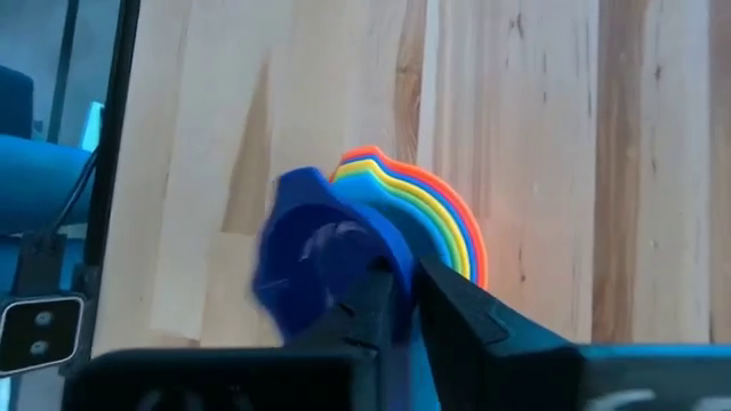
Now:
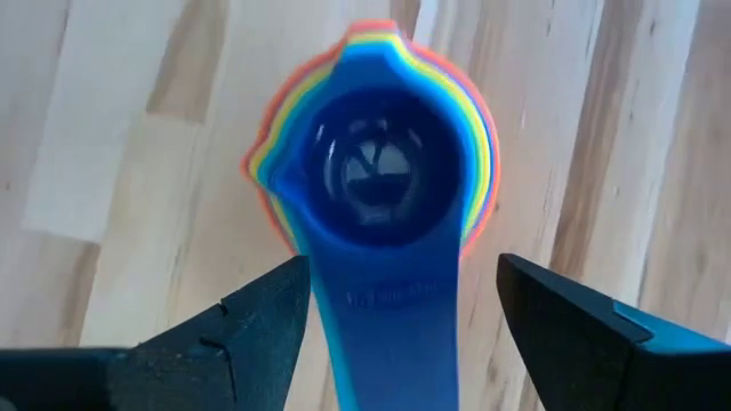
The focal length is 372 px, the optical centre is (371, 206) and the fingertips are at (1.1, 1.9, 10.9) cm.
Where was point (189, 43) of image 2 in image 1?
[245, 175]
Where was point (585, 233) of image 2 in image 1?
[626, 292]
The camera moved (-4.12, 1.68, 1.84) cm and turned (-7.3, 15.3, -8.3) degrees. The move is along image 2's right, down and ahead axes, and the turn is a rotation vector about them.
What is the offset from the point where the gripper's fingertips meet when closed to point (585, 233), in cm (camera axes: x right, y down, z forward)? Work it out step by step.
Match in image 1: (626, 292)
Lens distortion: small
With the camera's turn undone = (626, 292) rotated by (7.3, -15.3, 8.3) degrees = (487, 260)
Parallax in x = 487 - 585 = -98 px
Pixels from centre = 487 - 371 = 116 px
Depth = (focal length * move right - pixels from centre * move ahead) / parallax = (372 * (-4.12) - 116 * 1.84) / (-98) = (-1532.64 - 213.44) / (-98) = -1746.08 / (-98) = 17.8 cm
Right of the camera = (x - centre x) * depth / focal length = (585 - 371) * 17.8 / 372 = 10.2 cm
Down from the camera = (y - centre y) * depth / focal length = (233 - 206) * 17.8 / 372 = 1.3 cm
From the fingertips = (right, down, depth) - fingertips = (10.2, 1.3, 17.8) - (1.1, 1.9, 10.9) = (9.1, -0.6, 6.9) cm
Is that point where the fingertips would close? no
